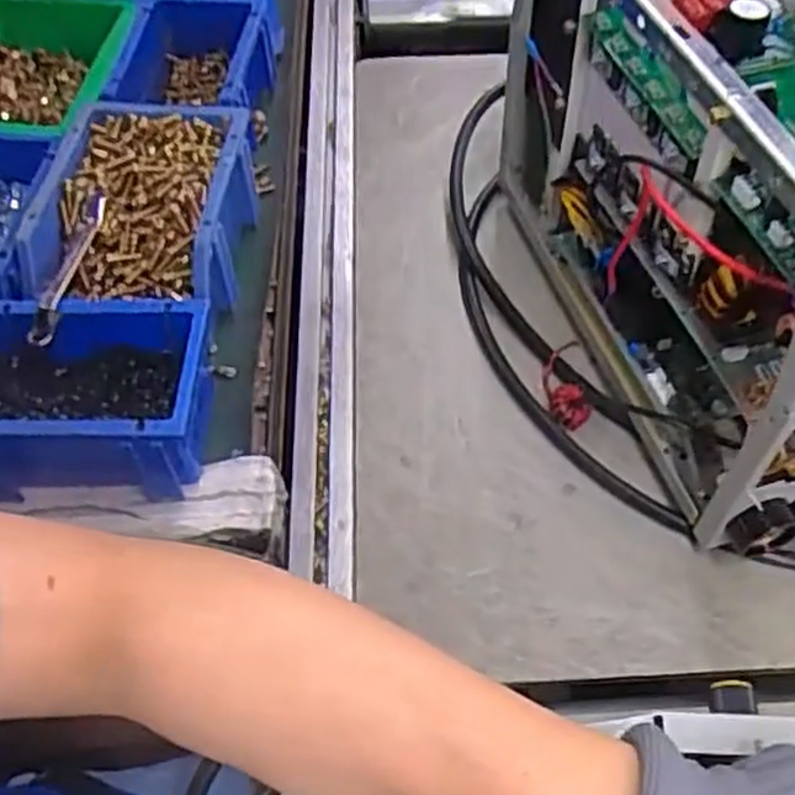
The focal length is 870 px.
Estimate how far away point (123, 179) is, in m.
0.568
